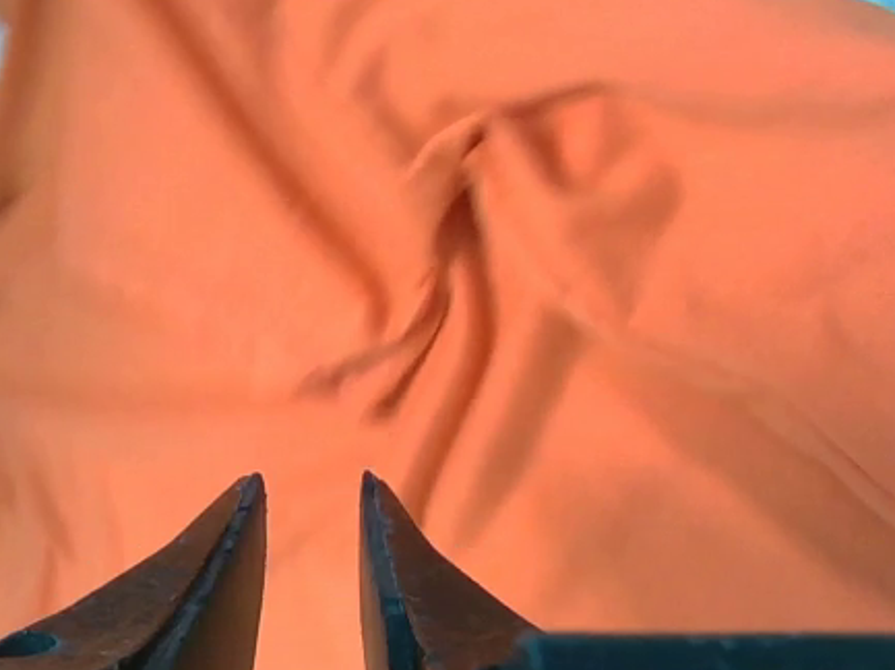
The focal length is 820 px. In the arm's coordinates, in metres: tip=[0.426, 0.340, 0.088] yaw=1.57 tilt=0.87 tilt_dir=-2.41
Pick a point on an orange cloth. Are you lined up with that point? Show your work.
Orange cloth: at (567, 222)
Where the gripper would land if lowered straight down: (495, 411)
Error right in the image ≈ 0.020 m
Error up in the image ≈ 0.047 m
Image right, in the arm's axes = (cos(yaw), sin(yaw)) = (cos(1.57), sin(1.57)) = (0.001, 1.000)
Image up, in the arm's axes = (-sin(yaw), cos(yaw)) = (-1.000, 0.001)
Move = error right · image right + error up · image up = 0.020 · (0.001, 1.000) + 0.047 · (-1.000, 0.001) = (-0.047, 0.020) m
New position = tip + move = (0.426, 0.340) + (-0.047, 0.020) = (0.379, 0.360) m
Distance to move = √((-0.047)² + 0.020²) = 0.051 m
Lined up (within 0.02 m)? 0.051 ≥ 0.02, so no
